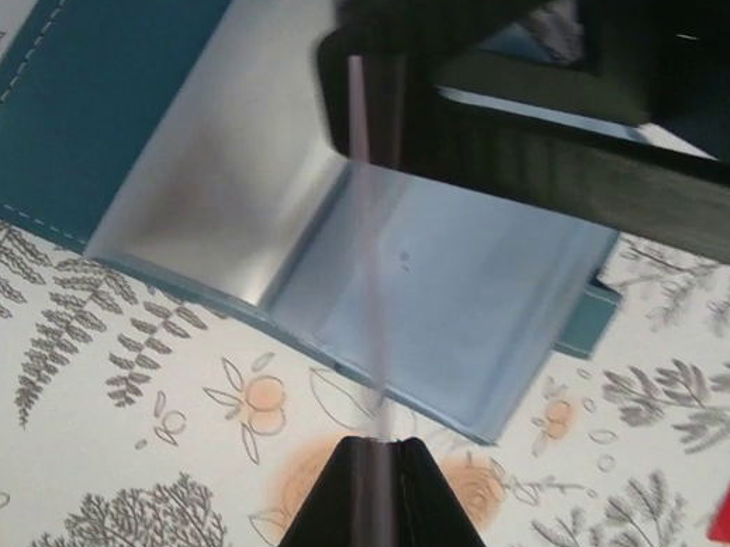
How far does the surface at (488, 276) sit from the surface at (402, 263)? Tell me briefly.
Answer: Best guess: 2.3cm.
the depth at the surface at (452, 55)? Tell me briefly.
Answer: Depth: 7.0cm.
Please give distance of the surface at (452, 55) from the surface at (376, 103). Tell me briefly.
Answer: Looks like 1.1cm.
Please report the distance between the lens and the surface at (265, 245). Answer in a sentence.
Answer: The camera is 15.1cm from the surface at (265, 245).
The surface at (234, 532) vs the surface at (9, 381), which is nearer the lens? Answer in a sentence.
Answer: I'd say the surface at (9, 381).
